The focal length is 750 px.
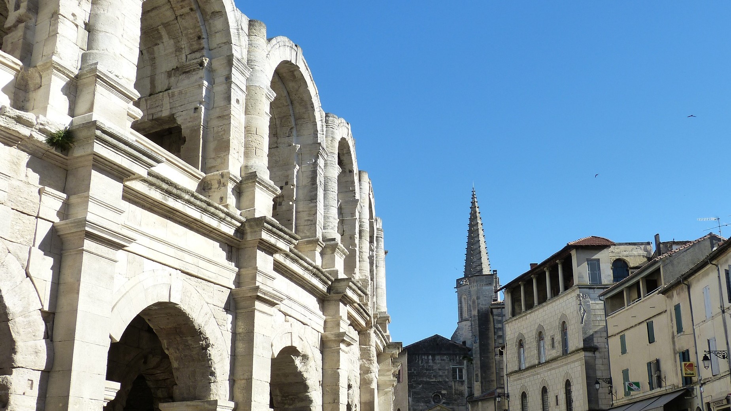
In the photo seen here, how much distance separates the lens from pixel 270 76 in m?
13.4

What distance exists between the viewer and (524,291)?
41.3 metres

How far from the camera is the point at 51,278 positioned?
760 centimetres

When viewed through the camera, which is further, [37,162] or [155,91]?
[155,91]

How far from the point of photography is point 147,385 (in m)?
13.8

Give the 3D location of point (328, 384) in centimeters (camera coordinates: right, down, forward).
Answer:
(-70, 343, 1437)

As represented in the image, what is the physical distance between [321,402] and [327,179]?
16.9 ft

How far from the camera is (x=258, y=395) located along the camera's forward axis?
10.5m

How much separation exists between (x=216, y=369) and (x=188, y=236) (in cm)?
188

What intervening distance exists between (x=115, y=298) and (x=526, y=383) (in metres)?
34.6

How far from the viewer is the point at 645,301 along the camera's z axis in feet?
94.6

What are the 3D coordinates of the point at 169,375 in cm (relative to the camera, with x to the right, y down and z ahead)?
(-319, 276, 1218)

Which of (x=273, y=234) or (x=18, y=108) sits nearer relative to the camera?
(x=18, y=108)

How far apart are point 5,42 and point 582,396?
30.3 metres

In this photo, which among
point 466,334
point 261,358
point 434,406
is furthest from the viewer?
point 466,334

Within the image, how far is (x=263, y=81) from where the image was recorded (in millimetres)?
12797

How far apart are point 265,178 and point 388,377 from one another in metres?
12.7

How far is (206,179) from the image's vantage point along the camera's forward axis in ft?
37.4

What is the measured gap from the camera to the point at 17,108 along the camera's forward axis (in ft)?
26.6

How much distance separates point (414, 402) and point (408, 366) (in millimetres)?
2717

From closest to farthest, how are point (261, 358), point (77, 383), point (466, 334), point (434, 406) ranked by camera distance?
point (77, 383) < point (261, 358) < point (434, 406) < point (466, 334)

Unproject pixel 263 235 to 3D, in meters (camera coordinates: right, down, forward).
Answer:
(-1.49, 0.44, 10.96)

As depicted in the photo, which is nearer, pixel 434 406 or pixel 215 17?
pixel 215 17
